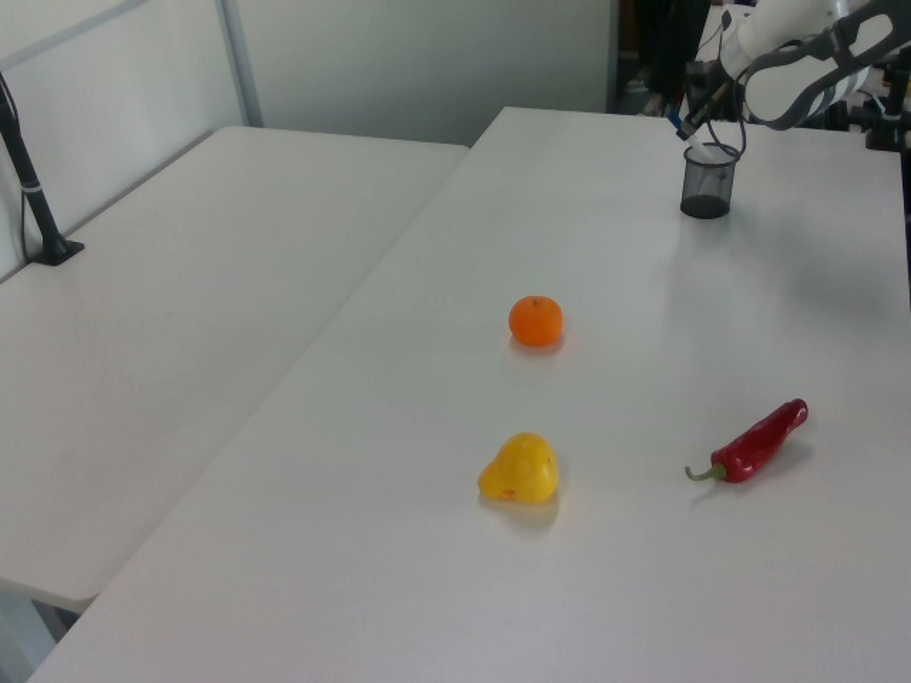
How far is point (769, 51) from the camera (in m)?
1.192
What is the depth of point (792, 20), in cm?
113.4
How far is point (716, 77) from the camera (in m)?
1.283
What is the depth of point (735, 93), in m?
1.280
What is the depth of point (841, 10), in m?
1.112
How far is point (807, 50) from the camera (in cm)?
105.4
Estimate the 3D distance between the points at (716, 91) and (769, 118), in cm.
19.0
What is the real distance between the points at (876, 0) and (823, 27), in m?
0.154
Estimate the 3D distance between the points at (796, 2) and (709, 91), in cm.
20.8
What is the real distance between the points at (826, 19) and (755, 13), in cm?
9.9
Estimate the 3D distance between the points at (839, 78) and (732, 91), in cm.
24.8
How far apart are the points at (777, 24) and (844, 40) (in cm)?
15.4
